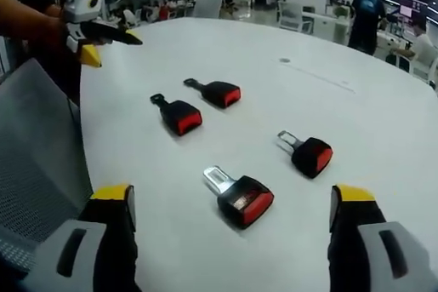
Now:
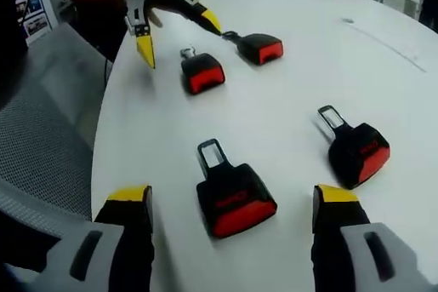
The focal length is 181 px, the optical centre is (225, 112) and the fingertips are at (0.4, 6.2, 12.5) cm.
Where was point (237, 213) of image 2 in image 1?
[253, 204]
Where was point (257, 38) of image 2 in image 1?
[219, 86]
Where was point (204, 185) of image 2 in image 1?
[222, 194]
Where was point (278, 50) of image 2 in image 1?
[237, 95]
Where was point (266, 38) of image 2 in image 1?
[227, 86]
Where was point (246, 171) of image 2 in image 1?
[247, 178]
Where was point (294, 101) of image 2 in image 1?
[258, 131]
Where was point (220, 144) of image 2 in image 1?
[220, 167]
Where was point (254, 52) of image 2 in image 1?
[219, 98]
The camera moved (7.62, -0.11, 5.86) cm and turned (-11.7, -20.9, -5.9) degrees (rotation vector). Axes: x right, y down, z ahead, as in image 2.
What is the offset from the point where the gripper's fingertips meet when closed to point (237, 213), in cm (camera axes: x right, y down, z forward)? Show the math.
Same point in image 1: (253, 204)
Lens distortion: large, but it has little effect on this depth
Without the rotation = (253, 204) rotated by (11.7, 20.9, 5.9) degrees = (314, 175)
Shift in x = 314 − 237 = 77 px
Pixels from centre = 314 − 225 = 89 px
Depth = (focal length × move right − pixels from centre × move ahead) ÷ shift = (181 × 7.62 − 89 × 5.86) ÷ 77 = (1379.22 − 521.54) ÷ 77 = 857.68 ÷ 77 = 11.1 cm
Right of the camera ≈ 0.8 cm
Down from the camera ≈ 7.0 cm
From the fingertips = (right, down, depth) − fingertips = (0.8, 7.0, 11.1) − (0.4, 6.2, 12.5) = (0.4, 0.8, -1.4) cm
Would the fingertips close on that exact spot? yes
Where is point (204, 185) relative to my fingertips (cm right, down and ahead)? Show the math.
Same point in image 1: (222, 194)
Lens distortion: small
Without the rotation = (222, 194) rotated by (11.7, 20.9, 5.9) degrees = (282, 158)
Shift in x = 282 − 204 = 78 px
Pixels from centre = 282 − 225 = 57 px
Depth = (focal length × move right − pixels from centre × move ahead) ÷ shift = (181 × 7.62 − 57 × 5.86) ÷ 78 = (1379.22 − 334.02) ÷ 78 = 1045.2 ÷ 78 = 13.4 cm
Right of the camera ≈ -1.7 cm
Down from the camera ≈ 5.8 cm
From the fingertips = (right, down, depth) − fingertips = (-1.7, 5.8, 13.4) − (0.4, 6.2, 12.5) = (-2.1, -0.4, 0.9) cm
Would the fingertips close on that exact spot? maybe
